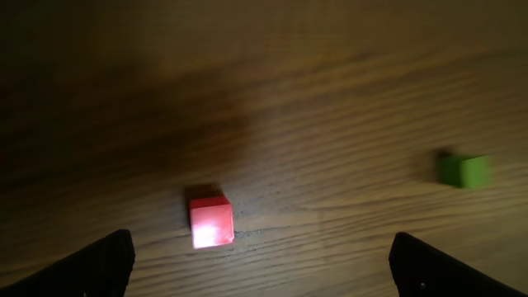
Q1. Working left-to-right across the frame, which of the green cube located at (463, 169) and the small hard red cube located at (211, 209) gets handled last, the small hard red cube located at (211, 209) or the green cube located at (463, 169)?
A1. the green cube

Q2. If someone said the small hard red cube located at (211, 209) is to the right of the green cube located at (463, 169) in this photo, would they be right?
A2. no

